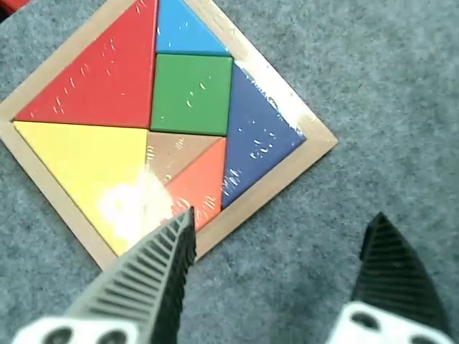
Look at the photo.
- Which direction, right or left, gets the red triangle near <104, 87> over to the green square?
- Right
- in this photo, which way does the green square have to slide to end up at the yellow triangle near <96, 163>: right or left?
- Left
- Does the green square measure narrower than 8.2 cm?
- Yes
- Picture-wise, does getting the yellow triangle near <96, 163> to the red triangle near <104, 87> require moving it down or up?
- Up
- Which way does the yellow triangle near <96, 163> have to go in the picture to reach the green square? Up or down?
- Up
